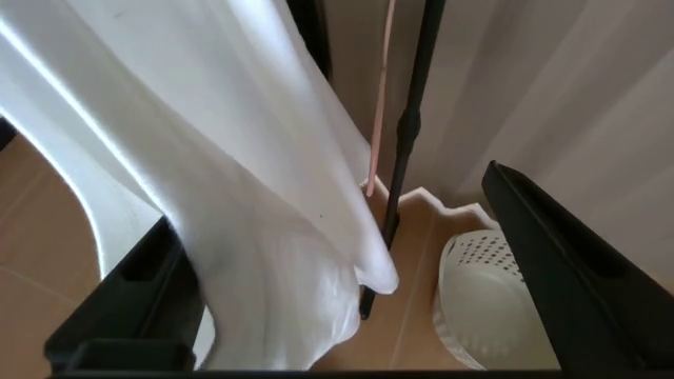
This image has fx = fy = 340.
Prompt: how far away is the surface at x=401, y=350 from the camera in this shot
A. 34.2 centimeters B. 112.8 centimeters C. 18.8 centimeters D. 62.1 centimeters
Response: B

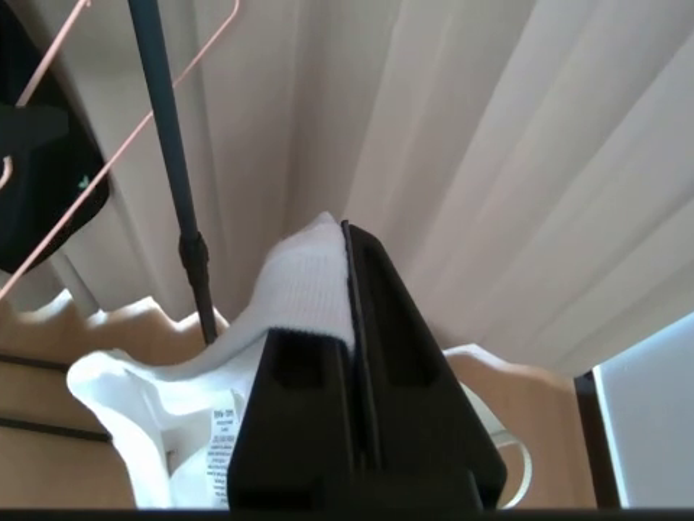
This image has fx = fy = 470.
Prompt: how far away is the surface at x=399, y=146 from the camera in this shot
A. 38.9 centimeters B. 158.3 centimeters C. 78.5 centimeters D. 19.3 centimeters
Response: C

